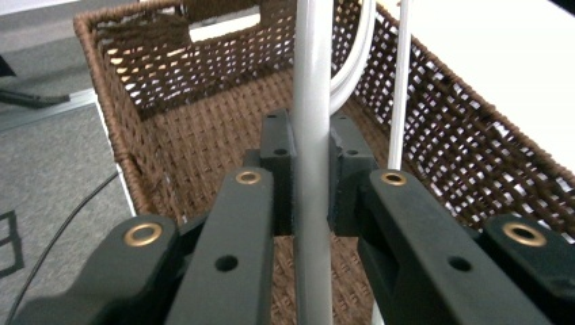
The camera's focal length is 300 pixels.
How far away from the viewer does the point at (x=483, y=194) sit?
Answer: 26.0 cm, roughly.
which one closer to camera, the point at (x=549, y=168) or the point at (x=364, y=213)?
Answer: The point at (x=364, y=213) is in front.
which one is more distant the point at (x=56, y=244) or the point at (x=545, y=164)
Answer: The point at (x=56, y=244) is further.
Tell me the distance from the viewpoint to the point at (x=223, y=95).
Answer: About 35.8 cm from the camera.
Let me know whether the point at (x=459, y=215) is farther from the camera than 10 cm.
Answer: Yes.
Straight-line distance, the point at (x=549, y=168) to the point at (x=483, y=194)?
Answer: Around 6.1 cm.
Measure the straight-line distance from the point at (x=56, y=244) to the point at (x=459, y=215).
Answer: Somewhere around 109.6 cm.
